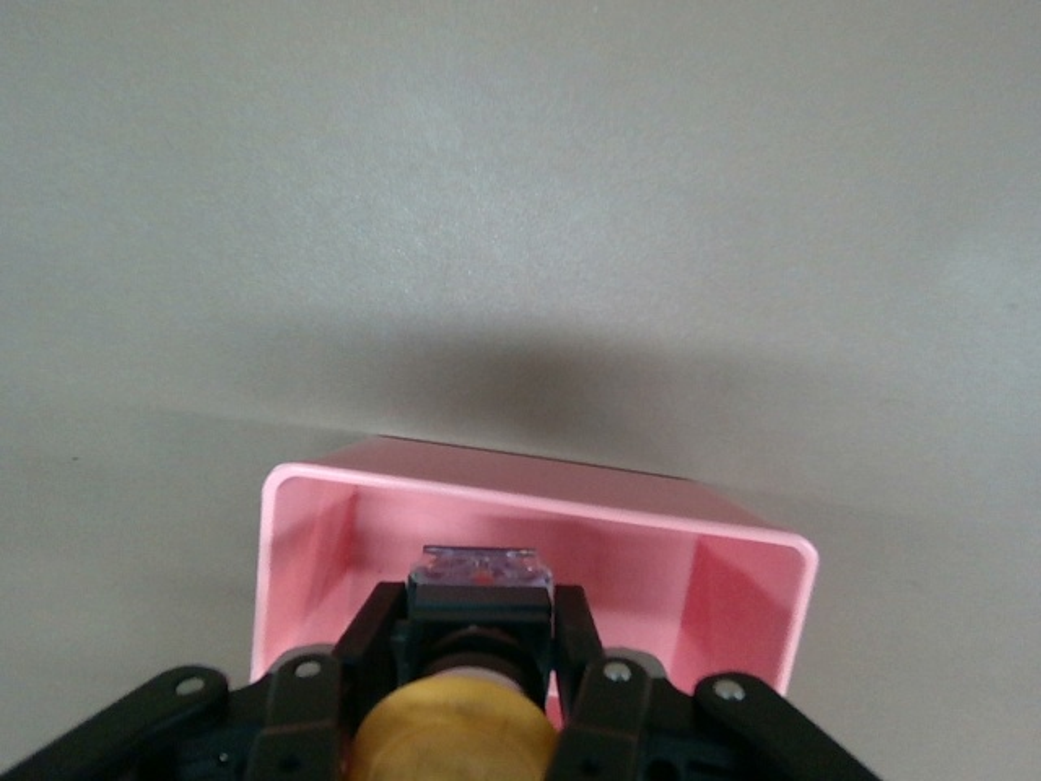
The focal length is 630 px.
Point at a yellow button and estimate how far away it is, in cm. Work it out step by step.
Pixel: (454, 742)
Opposite edges: (360, 725), (552, 725)
Apparent span = 552 - 360 = 192 px
Physical span ~ 3.3 cm
Distance = focal length * physical span / apparent span = 630 * 3.3 / 192 = 10.8 cm
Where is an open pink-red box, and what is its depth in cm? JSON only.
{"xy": [522, 498], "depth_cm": 16.5}
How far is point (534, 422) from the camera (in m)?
0.229
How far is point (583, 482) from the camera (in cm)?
19.6
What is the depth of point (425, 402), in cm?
22.7
